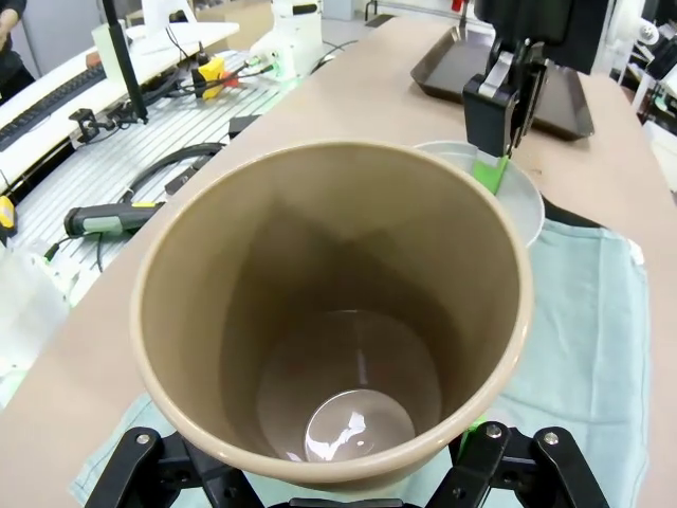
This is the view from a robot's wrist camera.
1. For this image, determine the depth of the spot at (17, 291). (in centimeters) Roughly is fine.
34
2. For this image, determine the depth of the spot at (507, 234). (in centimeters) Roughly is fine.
8
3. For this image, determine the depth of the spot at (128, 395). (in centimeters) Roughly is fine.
24
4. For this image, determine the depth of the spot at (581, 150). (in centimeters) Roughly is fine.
45
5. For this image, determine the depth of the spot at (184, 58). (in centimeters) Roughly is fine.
89
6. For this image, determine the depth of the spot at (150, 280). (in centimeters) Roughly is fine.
9
